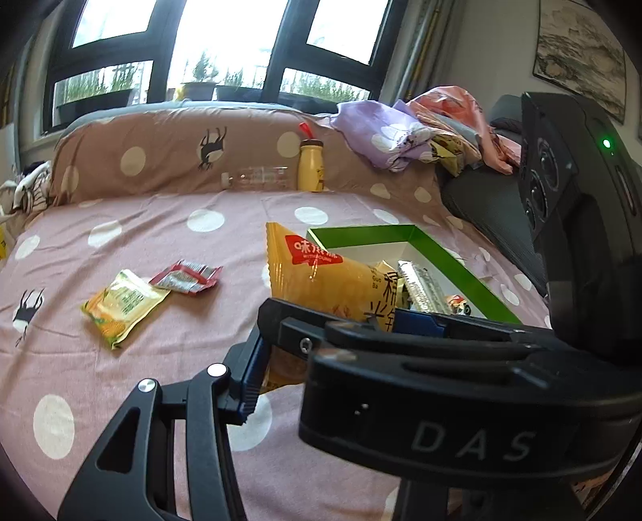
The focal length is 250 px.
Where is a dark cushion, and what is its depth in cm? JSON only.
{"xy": [484, 198], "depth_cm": 71.0}
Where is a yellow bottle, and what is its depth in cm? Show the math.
Position in the image: (311, 160)
Edge pixels: (298, 165), (323, 165)
Apparent size = 323 - 298 = 25 px
True size ≈ 6.3 cm
Distance from the camera = focal length × true size / apparent size = 250 × 6.3 / 25 = 63.0 cm
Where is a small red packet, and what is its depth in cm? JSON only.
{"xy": [183, 277], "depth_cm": 25.8}
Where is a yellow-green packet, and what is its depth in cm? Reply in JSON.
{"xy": [119, 306], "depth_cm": 19.6}
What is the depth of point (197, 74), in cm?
83.1
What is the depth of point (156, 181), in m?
0.46
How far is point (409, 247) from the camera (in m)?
0.41
